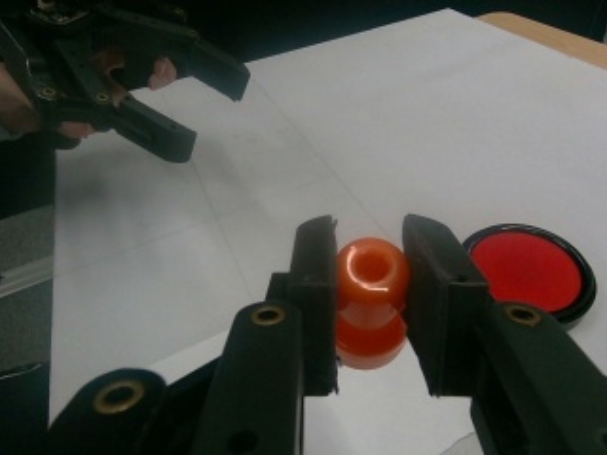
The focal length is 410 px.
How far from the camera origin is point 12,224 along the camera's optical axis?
4.556 feet

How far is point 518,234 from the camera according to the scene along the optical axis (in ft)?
0.75

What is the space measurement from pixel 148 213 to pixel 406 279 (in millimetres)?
261

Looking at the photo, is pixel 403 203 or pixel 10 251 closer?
pixel 403 203

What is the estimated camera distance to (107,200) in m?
0.33

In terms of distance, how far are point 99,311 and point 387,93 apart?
0.30 metres

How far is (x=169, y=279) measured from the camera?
10.15 inches

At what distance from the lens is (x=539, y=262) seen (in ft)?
0.70

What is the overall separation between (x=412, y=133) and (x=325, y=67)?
161 mm

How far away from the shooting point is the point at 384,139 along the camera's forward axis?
336mm

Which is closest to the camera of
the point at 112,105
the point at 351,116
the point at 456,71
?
the point at 112,105

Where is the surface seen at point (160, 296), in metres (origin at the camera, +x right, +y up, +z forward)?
(-0.084, -0.041, 0.249)

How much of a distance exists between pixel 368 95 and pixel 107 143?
24.6cm

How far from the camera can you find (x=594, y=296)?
19.3 centimetres

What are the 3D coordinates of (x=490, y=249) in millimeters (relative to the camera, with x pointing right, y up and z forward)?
(105, -12, 224)

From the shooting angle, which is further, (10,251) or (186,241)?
(10,251)

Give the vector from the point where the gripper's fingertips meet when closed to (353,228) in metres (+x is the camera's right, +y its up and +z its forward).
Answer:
(0.016, 0.006, 0.156)

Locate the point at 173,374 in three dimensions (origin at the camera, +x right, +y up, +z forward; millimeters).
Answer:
(-64, -73, 210)

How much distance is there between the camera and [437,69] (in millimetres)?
414

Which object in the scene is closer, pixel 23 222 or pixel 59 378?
pixel 59 378

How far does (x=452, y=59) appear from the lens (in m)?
0.43

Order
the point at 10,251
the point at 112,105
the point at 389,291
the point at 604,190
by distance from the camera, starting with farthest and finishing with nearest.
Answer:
the point at 10,251 > the point at 604,190 > the point at 112,105 > the point at 389,291

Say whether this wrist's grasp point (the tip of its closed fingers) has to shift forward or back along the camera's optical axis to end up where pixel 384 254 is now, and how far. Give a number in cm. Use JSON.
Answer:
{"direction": "back", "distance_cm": 2.8}

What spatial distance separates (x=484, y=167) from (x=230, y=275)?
0.20 meters

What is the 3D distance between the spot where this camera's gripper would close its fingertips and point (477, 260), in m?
0.13

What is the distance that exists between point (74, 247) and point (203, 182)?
0.10 metres

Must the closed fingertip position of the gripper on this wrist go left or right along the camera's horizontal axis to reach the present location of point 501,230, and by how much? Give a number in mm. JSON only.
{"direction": "right", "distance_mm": 98}
